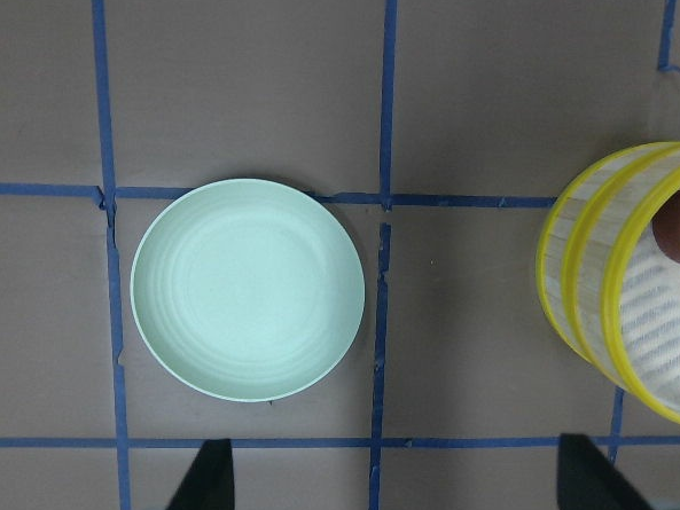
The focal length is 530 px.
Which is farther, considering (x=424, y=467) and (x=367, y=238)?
(x=424, y=467)

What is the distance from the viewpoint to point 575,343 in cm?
45.9

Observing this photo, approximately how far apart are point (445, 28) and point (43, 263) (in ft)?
1.34

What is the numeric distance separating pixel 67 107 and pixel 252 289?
221mm

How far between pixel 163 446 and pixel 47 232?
0.23 metres

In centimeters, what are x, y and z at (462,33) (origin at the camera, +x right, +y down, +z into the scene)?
(10.6, -19.1, 46.0)

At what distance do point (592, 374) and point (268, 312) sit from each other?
1.059 feet

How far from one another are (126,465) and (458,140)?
0.44 m

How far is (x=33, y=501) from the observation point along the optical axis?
517mm

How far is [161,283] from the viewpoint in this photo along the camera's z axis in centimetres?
47.5

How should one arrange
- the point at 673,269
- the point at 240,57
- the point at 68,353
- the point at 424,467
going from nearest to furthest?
the point at 673,269, the point at 240,57, the point at 68,353, the point at 424,467

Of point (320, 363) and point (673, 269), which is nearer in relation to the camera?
point (673, 269)

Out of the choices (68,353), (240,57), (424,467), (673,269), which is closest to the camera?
(673,269)

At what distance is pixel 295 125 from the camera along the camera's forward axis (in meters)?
0.47

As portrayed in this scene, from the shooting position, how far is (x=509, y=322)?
0.51 m

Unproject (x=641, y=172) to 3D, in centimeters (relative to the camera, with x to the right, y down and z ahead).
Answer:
(23.4, -6.4, 40.9)

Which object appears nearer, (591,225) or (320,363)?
(591,225)

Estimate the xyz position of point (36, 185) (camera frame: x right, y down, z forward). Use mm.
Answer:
(-263, -61, 466)

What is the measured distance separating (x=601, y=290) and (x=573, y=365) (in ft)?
0.49

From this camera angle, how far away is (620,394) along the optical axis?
0.53 m

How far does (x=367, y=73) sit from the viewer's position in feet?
1.52

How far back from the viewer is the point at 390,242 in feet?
1.60

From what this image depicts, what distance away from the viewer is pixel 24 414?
1.645 feet
